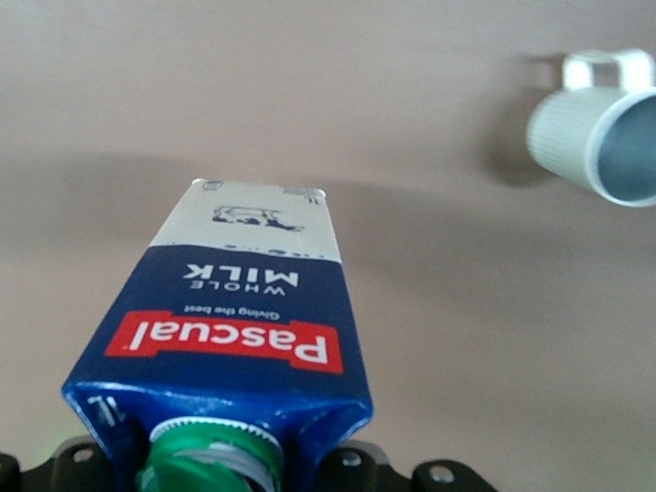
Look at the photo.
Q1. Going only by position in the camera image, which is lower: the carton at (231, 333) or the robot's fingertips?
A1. The robot's fingertips.

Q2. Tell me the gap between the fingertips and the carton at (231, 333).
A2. Approximately 5 cm.

